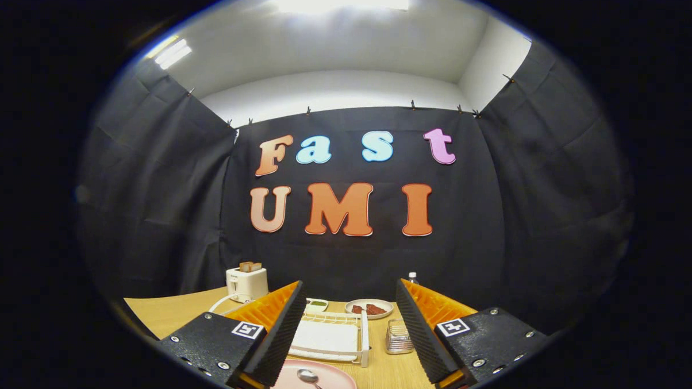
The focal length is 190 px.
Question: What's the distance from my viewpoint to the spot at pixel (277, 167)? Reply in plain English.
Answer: Depth: 1.103 m.

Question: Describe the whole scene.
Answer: A gripper with black and orange fingers reaches over a wooden table holding a white toaster, plates and a white rack. Behind the table, black curtains carry large colourful letters spelling "Fast UMI". Bright ceiling lights shine above, and the fisheye view is dark around the edges.

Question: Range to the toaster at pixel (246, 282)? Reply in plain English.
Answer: Its depth is about 0.561 m.

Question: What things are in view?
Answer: A white toaster with bread, plates, a spoon, a white rack, a wooden table, colourful letters on a black curtain and two gripper fingers.

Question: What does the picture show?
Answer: It shows a fisheye view from a gripper facing a table with a toaster and dishes, in front of a black curtain with colourful letters.

